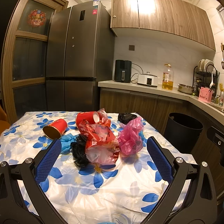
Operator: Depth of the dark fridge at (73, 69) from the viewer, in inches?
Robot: ~38.2 in.
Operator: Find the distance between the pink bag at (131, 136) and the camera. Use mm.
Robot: ~287 mm.
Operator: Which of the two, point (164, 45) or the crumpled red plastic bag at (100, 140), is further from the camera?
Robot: Point (164, 45).
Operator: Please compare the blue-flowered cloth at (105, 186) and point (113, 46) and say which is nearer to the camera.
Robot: The blue-flowered cloth at (105, 186).
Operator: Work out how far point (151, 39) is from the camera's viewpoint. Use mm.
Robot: ~1227 mm.
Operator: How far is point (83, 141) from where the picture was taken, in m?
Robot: ~0.243 m.
